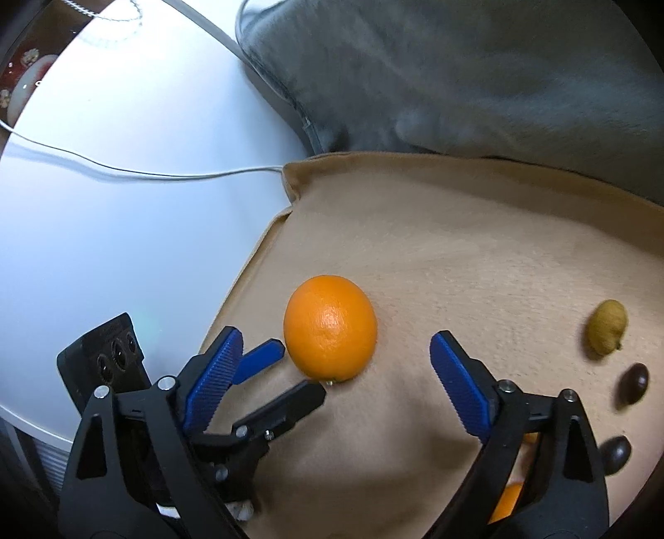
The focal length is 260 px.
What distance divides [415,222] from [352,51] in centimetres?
14.7

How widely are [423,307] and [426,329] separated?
0.01 metres

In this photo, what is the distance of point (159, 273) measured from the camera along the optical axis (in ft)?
0.79

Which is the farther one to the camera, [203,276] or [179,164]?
[203,276]

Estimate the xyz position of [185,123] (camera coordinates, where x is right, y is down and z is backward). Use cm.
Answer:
(-15.7, -15.0, -20.9)

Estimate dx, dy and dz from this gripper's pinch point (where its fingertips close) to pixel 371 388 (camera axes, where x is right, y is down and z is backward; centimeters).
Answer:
(2.5, 5.0, -3.2)

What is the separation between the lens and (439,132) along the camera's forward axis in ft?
0.54

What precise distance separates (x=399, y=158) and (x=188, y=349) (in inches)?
13.30

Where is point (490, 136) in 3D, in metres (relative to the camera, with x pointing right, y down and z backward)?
(0.102, -0.083, -0.128)

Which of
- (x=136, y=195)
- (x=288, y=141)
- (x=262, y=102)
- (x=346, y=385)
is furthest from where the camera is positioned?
(x=288, y=141)

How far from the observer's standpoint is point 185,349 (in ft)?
0.93

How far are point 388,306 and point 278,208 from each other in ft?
0.67

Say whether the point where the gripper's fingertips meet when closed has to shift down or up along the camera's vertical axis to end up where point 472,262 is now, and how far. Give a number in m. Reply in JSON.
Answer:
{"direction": "up", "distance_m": 0.037}

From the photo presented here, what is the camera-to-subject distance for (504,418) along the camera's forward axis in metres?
0.05

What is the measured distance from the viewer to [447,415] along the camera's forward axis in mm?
123

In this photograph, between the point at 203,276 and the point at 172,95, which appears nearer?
the point at 172,95

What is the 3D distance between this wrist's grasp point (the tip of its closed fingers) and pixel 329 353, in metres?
0.02

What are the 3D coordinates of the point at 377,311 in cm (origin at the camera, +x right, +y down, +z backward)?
(3.3, 3.6, -18.6)

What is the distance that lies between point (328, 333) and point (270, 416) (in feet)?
0.20

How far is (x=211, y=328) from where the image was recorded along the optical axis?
30.3cm

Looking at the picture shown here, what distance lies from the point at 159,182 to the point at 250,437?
25.1 cm

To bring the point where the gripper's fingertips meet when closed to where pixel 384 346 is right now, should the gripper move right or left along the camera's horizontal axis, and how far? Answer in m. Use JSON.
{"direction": "right", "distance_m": 0.035}

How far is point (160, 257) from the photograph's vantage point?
0.24 m

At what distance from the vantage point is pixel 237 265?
0.30m

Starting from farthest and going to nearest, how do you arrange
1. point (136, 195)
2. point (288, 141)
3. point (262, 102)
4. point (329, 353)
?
point (288, 141), point (262, 102), point (136, 195), point (329, 353)

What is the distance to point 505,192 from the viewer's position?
15.1cm

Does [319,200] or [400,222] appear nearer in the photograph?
[400,222]
